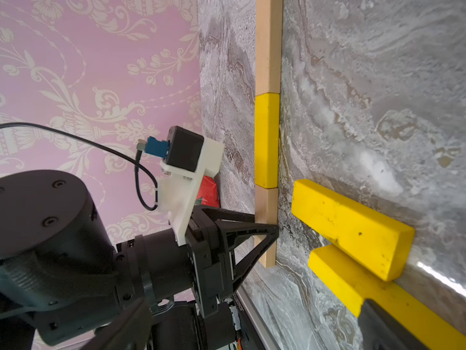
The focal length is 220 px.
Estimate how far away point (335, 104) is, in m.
0.158
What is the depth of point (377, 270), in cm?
12.4
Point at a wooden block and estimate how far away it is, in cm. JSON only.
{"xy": [269, 46], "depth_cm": 20.4}
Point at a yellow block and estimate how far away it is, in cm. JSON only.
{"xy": [374, 238], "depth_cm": 12.4}
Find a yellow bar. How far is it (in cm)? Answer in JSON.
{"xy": [267, 100], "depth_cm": 21.5}
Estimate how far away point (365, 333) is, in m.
0.092
